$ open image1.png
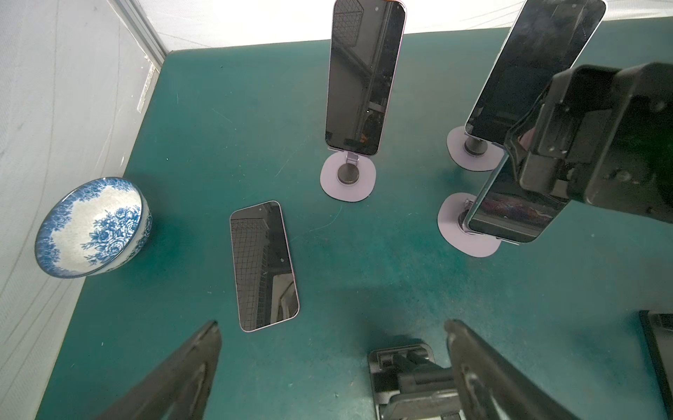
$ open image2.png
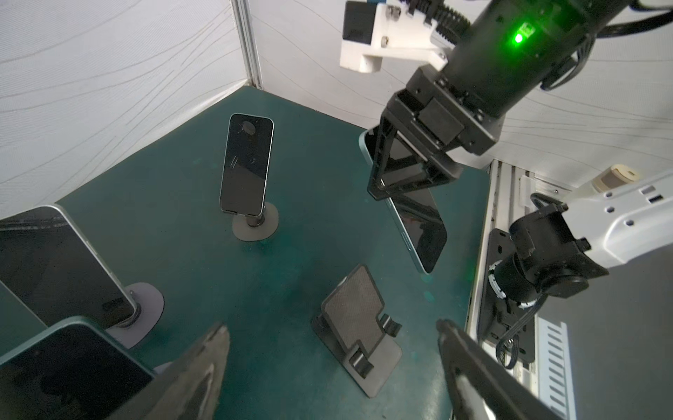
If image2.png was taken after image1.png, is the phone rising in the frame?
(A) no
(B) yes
(B) yes
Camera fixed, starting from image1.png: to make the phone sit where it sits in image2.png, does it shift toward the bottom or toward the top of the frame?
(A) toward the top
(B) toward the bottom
(A) toward the top
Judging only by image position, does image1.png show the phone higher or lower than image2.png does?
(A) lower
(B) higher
(A) lower
